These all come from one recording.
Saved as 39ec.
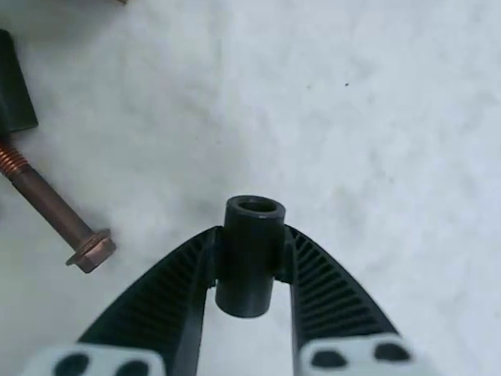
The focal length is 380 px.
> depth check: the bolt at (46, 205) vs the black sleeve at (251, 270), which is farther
the bolt
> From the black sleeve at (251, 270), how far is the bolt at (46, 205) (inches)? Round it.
3 inches
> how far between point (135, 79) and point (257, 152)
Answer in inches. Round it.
2 inches
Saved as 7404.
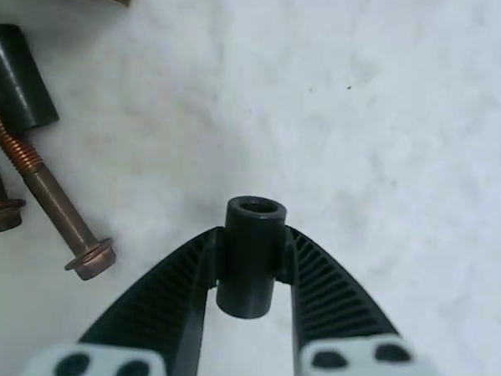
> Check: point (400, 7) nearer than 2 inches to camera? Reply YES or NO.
NO
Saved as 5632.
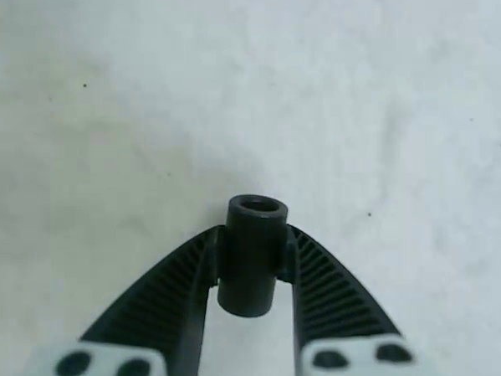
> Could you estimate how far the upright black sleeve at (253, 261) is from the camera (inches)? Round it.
5 inches
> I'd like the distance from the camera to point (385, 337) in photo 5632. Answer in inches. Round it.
3 inches
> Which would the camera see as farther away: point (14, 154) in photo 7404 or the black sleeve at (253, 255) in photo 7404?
point (14, 154) in photo 7404
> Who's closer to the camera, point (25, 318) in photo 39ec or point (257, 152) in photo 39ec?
point (257, 152) in photo 39ec
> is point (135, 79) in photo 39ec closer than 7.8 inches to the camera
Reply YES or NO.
YES
